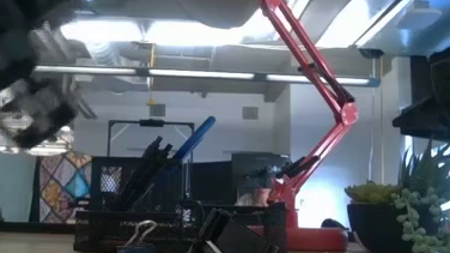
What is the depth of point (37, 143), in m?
0.307
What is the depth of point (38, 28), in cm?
30.0
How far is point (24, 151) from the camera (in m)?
0.305
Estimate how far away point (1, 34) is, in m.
0.245
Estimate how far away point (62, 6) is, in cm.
28.0
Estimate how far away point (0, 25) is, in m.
0.272
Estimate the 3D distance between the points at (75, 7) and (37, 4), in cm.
2.9
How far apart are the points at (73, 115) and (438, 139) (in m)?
0.498
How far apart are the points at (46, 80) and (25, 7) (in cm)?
5.2
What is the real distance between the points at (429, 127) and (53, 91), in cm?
46.7
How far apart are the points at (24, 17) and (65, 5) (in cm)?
3.1
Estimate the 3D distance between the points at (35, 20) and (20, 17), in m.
0.010
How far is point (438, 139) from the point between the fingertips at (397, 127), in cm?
5.3
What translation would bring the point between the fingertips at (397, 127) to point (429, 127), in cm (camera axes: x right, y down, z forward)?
1.0, 0.7, -5.5
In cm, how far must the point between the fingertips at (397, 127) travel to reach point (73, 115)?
47.1
